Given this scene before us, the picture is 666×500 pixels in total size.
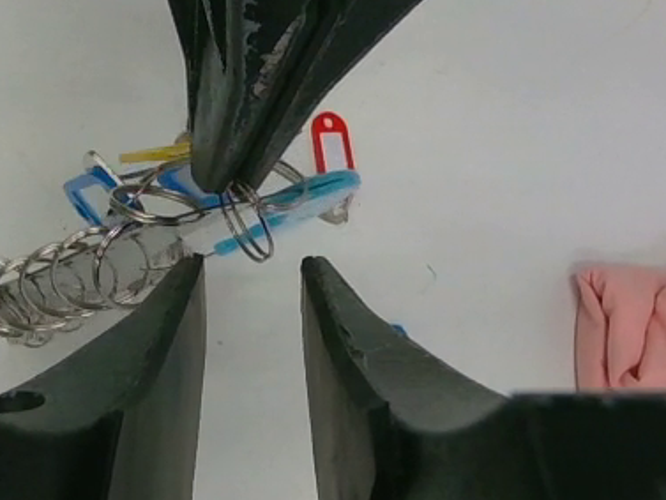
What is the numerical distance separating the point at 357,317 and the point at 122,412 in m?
0.048

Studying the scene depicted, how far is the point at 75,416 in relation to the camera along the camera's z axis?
67 millimetres

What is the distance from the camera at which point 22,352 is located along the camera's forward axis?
282mm

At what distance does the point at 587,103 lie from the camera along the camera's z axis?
490 millimetres

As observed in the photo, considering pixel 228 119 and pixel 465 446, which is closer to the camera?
pixel 465 446

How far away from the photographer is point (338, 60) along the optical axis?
0.121 metres

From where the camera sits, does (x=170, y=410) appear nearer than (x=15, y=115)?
Yes

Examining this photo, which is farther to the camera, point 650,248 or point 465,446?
point 650,248

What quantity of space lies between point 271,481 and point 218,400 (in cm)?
4.9

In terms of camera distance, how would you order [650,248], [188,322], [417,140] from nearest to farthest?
1. [188,322]
2. [417,140]
3. [650,248]

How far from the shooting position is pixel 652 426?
1.41 inches

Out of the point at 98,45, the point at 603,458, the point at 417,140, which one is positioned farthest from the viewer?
the point at 417,140

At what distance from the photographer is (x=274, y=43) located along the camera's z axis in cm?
11.2

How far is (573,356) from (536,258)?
6.7 cm

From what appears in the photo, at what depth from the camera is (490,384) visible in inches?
16.59

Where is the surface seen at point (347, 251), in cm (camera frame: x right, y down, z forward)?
(0.7, 0.0, 37.4)

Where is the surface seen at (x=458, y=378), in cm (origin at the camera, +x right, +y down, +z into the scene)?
(1.5, 1.6, 8.8)

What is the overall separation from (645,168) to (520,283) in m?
0.157

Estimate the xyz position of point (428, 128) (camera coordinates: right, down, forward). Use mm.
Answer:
(56, -72, 411)

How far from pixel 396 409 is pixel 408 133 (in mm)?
342

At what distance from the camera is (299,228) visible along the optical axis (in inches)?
14.15

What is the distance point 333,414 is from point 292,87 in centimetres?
6.0

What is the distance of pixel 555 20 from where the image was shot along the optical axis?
1.574 feet
